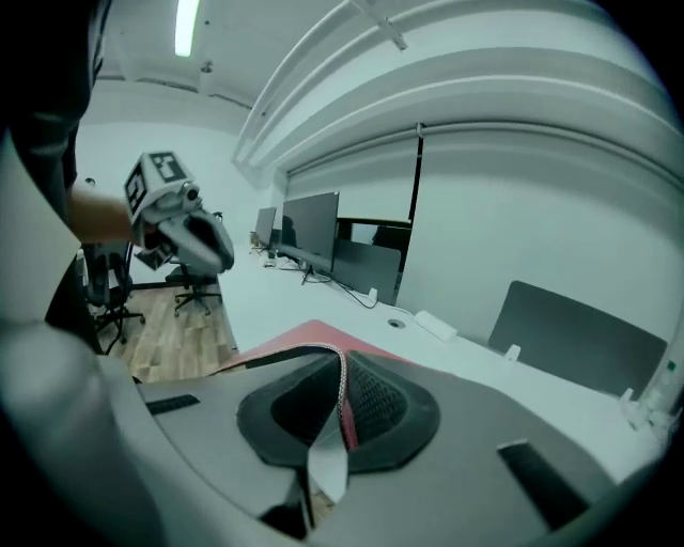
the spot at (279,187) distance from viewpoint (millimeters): 1983
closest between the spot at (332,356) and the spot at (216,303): spot at (332,356)
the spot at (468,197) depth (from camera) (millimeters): 637
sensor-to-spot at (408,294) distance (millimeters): 914
